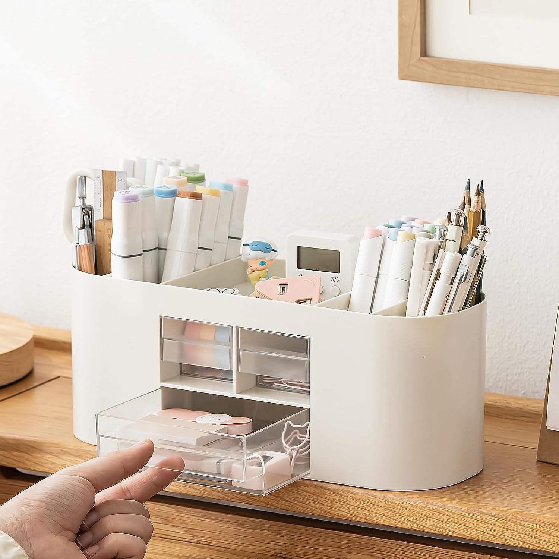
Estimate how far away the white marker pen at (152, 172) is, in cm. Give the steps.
Edges: (155, 158), (146, 184)
Physical size across the view ≈ 2.1 cm
Size in pixels = sqrt((155 - 146)^2 + (184 - 158)^2) = 28 px
Focal length ≈ 2020 px
Distance from the camera = focal length * physical size / size in pixels = 2020 * 2.1 / 28 = 151.5 cm
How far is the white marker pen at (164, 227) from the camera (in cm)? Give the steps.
Edges: (161, 184), (161, 280)
Physical size across the view ≈ 6.7 cm
Size in pixels = 280 - 184 = 96 px
Distance from the camera = focal length * physical size / size in pixels = 2020 * 6.7 / 96 = 141.0 cm
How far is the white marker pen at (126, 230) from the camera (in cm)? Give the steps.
Edges: (126, 189), (126, 280)
Physical size across the view ≈ 6.2 cm
Size in pixels = 280 - 189 = 91 px
Distance from the camera = focal length * physical size / size in pixels = 2020 * 6.2 / 91 = 137.6 cm
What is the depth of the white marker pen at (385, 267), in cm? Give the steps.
Edges: (390, 224), (381, 309)
Physical size across the view ≈ 5.8 cm
Size in pixels = sqrt((390 - 381)^2 + (309 - 224)^2) = 85 px
Distance from the camera = focal length * physical size / size in pixels = 2020 * 5.8 / 85 = 137.8 cm
